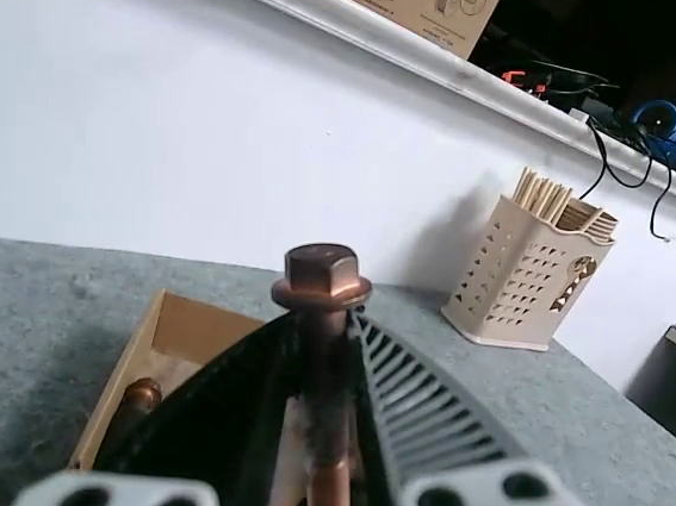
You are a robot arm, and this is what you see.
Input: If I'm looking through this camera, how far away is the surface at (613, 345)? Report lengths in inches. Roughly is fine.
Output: I'd estimate 39 in.
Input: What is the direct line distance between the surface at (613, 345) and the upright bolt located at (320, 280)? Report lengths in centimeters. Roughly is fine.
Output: It's about 103 cm.
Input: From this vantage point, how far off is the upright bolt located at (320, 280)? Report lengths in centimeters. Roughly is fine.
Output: 12 cm, roughly.
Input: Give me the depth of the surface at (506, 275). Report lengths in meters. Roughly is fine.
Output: Somewhere near 0.62 m.
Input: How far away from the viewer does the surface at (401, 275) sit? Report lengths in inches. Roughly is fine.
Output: The camera is 28 in from the surface at (401, 275).
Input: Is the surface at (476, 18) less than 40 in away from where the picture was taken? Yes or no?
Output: yes
